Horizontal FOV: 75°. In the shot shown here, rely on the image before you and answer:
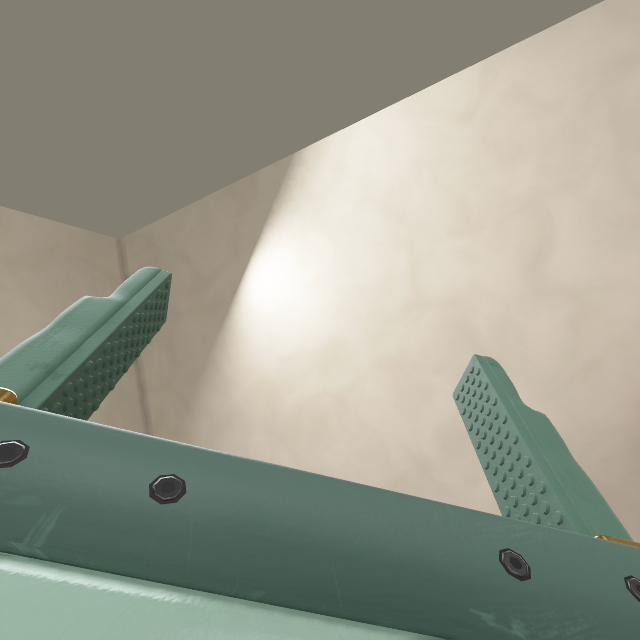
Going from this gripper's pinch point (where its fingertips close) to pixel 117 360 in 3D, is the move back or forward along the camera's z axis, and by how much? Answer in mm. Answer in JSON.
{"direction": "back", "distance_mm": 40}

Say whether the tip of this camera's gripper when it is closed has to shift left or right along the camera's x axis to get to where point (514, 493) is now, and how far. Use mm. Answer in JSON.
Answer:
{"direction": "right", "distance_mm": 51}

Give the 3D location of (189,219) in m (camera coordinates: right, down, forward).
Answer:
(-0.987, -0.760, 3.155)

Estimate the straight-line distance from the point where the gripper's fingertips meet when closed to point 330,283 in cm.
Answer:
249.5

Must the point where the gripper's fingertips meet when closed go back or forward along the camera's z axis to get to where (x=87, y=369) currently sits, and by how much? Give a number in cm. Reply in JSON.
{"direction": "back", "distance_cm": 5.9}

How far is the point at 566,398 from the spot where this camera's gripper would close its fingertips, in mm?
2299

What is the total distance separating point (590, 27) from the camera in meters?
2.121

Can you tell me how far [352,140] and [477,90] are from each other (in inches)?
29.70

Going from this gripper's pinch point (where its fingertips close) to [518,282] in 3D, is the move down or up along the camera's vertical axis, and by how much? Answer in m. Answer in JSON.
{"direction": "up", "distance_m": 0.203}

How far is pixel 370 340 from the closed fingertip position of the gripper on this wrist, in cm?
237.2

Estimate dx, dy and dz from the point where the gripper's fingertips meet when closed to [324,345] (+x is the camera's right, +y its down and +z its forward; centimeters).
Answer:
(2.8, 15.4, 247.4)

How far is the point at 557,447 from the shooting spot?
0.113 meters

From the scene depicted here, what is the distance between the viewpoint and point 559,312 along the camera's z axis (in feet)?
6.888

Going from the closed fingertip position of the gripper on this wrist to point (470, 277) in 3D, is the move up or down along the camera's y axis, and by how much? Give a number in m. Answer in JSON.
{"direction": "up", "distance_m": 0.239}

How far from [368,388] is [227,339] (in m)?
1.078

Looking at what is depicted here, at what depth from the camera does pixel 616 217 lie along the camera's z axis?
202.4 cm

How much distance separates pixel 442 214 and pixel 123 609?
2517 mm

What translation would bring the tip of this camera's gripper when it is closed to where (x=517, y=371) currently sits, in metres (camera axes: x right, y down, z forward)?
(1.023, 0.261, 2.010)

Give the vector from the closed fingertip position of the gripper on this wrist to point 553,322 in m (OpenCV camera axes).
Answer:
(1.179, 0.006, 1.955)

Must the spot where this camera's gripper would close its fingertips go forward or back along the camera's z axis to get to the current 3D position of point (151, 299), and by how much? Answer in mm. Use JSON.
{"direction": "back", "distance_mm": 25}
